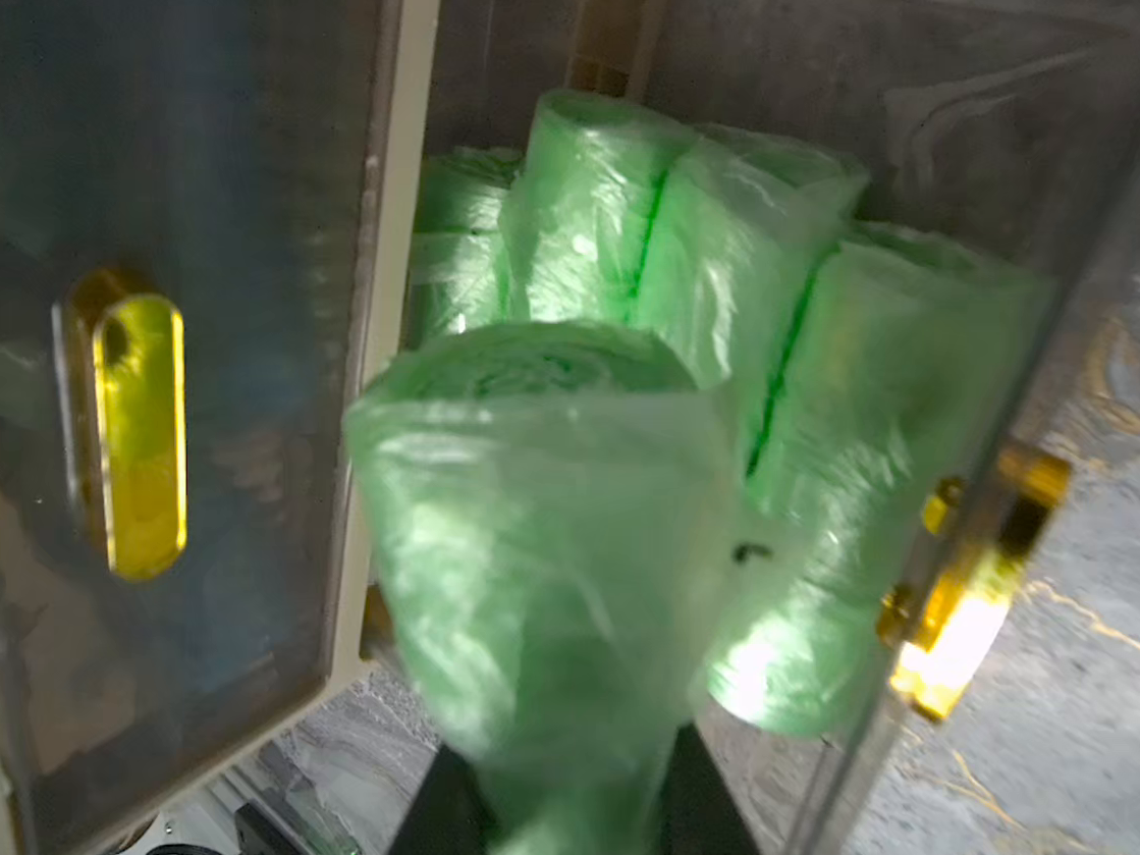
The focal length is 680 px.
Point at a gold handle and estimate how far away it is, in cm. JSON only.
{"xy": [122, 333], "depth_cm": 10.1}
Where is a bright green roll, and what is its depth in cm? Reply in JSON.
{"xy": [604, 146], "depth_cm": 14.3}
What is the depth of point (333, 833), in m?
0.413
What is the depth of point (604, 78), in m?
0.189
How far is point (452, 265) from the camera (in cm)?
17.3
